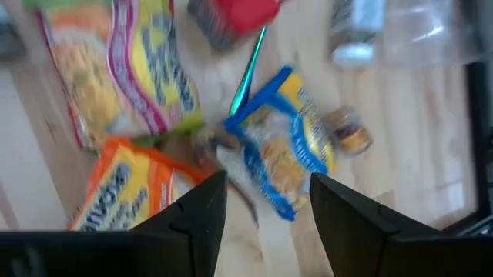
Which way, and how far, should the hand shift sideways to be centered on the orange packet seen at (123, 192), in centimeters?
About 12 centimeters to the left.
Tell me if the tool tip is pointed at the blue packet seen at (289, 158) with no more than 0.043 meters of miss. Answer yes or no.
no
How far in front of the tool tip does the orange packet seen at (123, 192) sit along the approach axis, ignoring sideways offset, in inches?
It's 3 inches.
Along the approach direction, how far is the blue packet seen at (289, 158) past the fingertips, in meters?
It's 0.14 meters.
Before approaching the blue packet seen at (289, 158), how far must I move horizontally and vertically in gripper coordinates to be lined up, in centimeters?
Move the gripper 3 centimeters to the right and 5 centimeters down.
